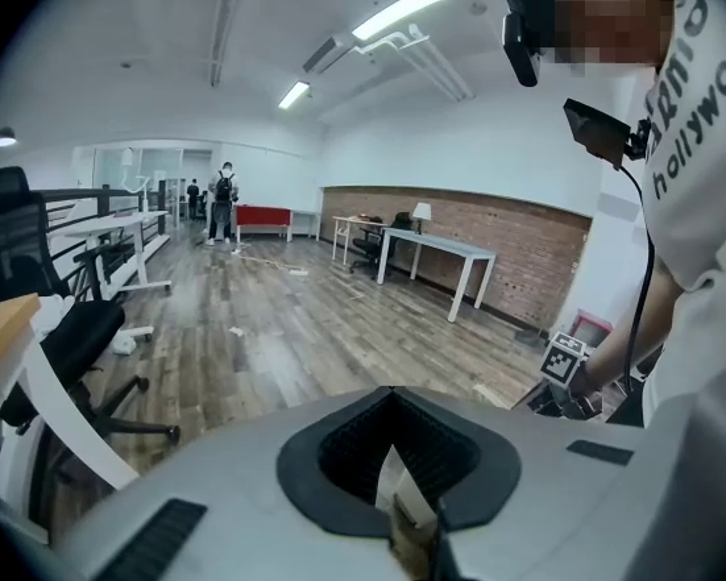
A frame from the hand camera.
(1) Depth estimate for pixel 308,322, please.
Solution: 5.2 ft
(2) Tell me which of pixel 315,187 and pixel 514,360 is more distant from the lens.
Solution: Pixel 315,187
(3) What is the direct line distance between pixel 514,360 and pixel 315,187?
Solution: 18.4 ft
(4) Find the depth of pixel 248,183.
Solution: 13.2 ft
(5) What is the depth value of pixel 486,113?
Solution: 5.6 ft
(6) What's the z-distance of pixel 492,370 from the camera?
Solution: 4.0 ft
(7) How far from the camera would you say pixel 492,359 is?
Solution: 4.5 ft
